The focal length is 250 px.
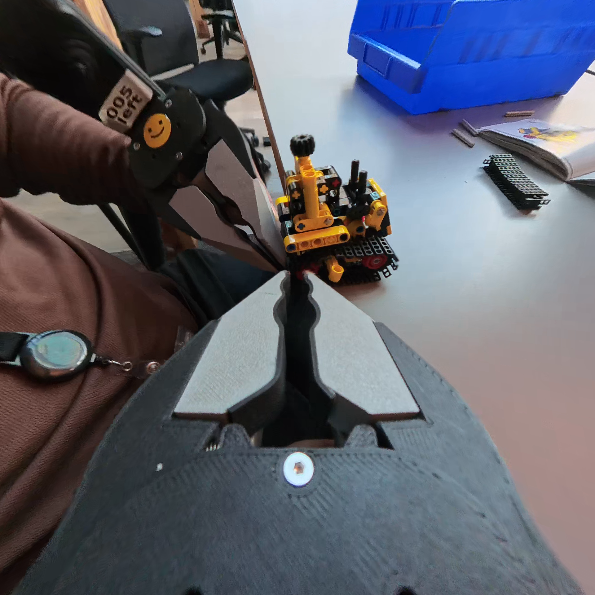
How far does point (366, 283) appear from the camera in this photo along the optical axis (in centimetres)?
17.6

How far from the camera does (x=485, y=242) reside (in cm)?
19.9

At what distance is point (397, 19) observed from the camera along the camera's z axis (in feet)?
1.295

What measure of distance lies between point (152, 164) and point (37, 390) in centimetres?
16.6

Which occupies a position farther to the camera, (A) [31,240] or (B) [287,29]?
(B) [287,29]

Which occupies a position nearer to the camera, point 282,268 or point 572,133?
point 282,268

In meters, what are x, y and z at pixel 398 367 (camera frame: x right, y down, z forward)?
(0.031, 0.022, 0.077)

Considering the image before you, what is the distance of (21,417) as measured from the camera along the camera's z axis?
13.0cm

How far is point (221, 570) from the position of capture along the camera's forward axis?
3.8 centimetres

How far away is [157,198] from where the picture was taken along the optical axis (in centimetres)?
19.4

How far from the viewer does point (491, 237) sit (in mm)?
203

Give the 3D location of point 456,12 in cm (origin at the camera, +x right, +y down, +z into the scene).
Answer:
(16.2, -29.0, 25.4)

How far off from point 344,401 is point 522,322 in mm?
159

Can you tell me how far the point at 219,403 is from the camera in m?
0.066

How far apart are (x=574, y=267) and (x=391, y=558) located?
0.805ft

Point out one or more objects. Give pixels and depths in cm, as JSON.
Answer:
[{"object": "loose track strip", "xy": [515, 183], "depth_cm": 23.0}, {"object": "yellow lego bulldozer", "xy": [335, 209], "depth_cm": 15.2}, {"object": "grey table", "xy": [451, 322], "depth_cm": 15.8}, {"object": "blue bin", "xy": [467, 51], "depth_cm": 28.8}, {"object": "black track", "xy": [363, 257], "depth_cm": 16.0}, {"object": "open booklet", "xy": [547, 145], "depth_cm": 26.0}]

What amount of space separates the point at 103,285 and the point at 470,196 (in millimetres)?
327

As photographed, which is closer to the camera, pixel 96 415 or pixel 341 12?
pixel 96 415
